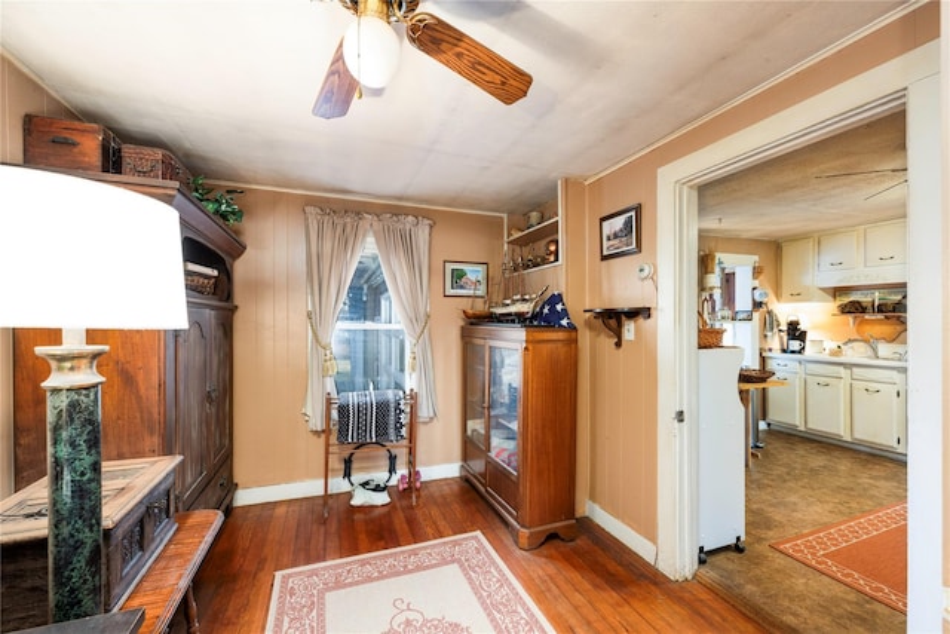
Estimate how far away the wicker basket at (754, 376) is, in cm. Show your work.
Edges: (738, 373), (773, 376)
True span ≈ 30.4 cm
Span in the image = √((773 − 738)² + (376 − 373)²) = 35 px
Focal length ≈ 370 px
Depth = focal length × true span / span in the image = 370 × 30.4 / 35 = 321.4 cm
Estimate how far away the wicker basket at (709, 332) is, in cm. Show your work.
Edges: (699, 312), (699, 348)
True span ≈ 22.1 cm
Span in the image = 348 − 312 = 36 px
Depth = focal length × true span / span in the image = 370 × 22.1 / 36 = 227.1 cm
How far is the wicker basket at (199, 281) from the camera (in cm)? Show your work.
Edges: (184, 278), (217, 285)
True span ≈ 19.1 cm
Span in the image = √((217 − 184)² + (285 − 278)²) = 34 px
Depth = focal length × true span / span in the image = 370 × 19.1 / 34 = 207.9 cm
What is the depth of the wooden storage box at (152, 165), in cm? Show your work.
Edges: (121, 159), (190, 174)
True span ≈ 33.6 cm
Span in the image = √((190 − 121)² + (174 − 159)²) = 71 px
Depth = focal length × true span / span in the image = 370 × 33.6 / 71 = 175.1 cm
